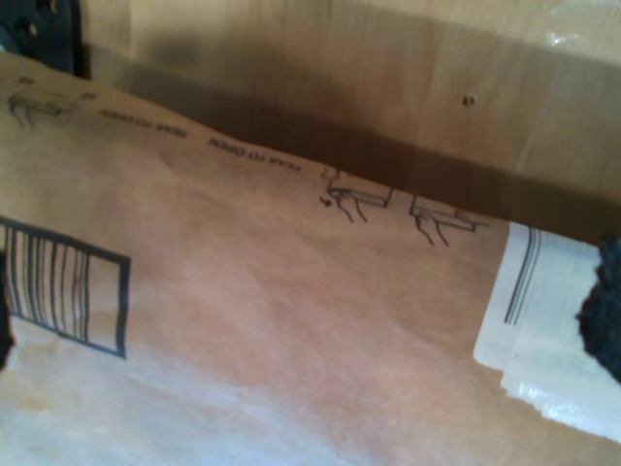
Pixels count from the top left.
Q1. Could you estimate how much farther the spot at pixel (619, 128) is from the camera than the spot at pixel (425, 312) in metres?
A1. Estimated 0.055 m.

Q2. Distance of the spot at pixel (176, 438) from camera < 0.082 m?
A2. no

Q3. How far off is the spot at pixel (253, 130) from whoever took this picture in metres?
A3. The camera is 0.255 m from the spot at pixel (253, 130).

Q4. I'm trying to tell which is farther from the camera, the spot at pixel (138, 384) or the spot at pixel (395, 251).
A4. The spot at pixel (138, 384) is more distant.

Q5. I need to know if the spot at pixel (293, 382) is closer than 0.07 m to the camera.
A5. no

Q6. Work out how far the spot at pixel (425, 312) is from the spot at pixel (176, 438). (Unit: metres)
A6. Just about 0.104 m.

